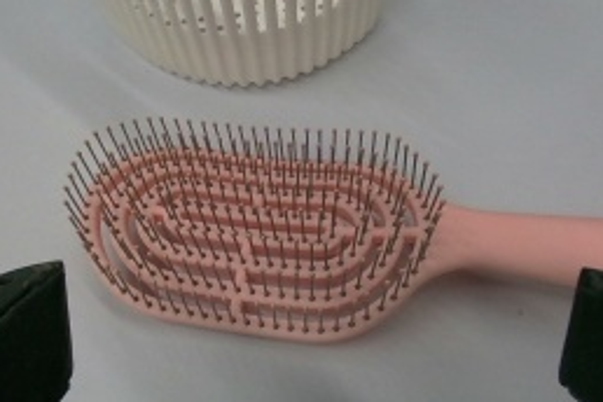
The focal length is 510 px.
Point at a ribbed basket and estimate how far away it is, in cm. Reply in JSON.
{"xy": [234, 22], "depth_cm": 19.0}
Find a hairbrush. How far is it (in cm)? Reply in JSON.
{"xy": [265, 232], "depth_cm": 17.2}
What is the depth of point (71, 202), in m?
0.204
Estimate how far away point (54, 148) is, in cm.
22.0
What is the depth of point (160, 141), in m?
0.214
